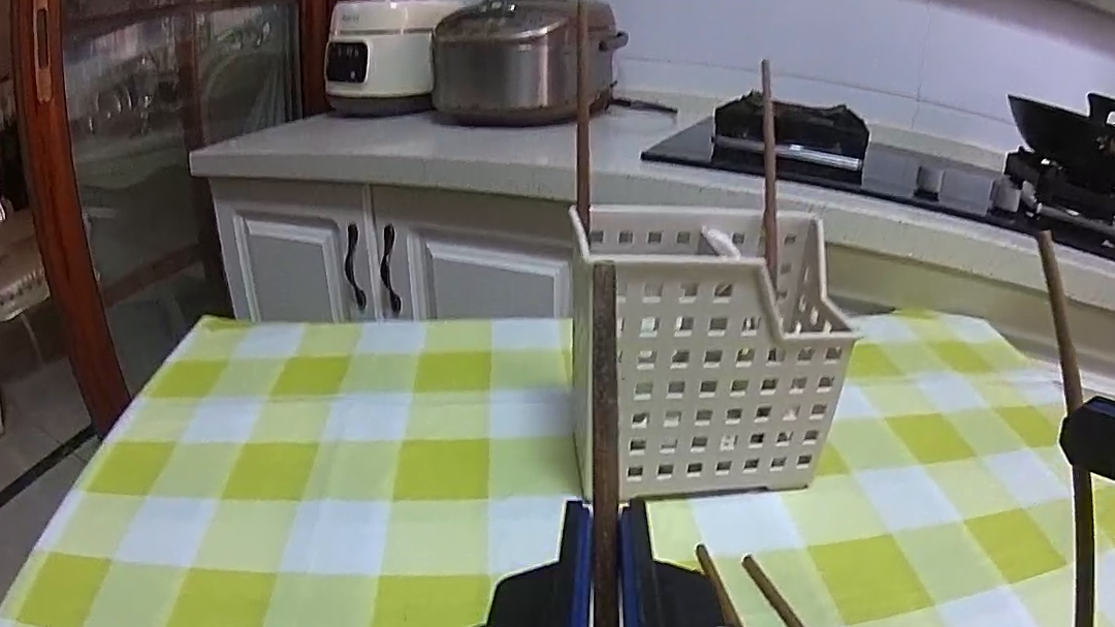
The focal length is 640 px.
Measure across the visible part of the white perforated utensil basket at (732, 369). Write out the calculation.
True size ≈ 16.2 cm
Opposite edges: (713, 210), (716, 491)
Size in the image = √((716 − 713)² + (491 − 210)²) = 281 px
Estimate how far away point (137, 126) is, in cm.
87.8
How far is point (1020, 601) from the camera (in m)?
0.287
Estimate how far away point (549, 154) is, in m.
0.754
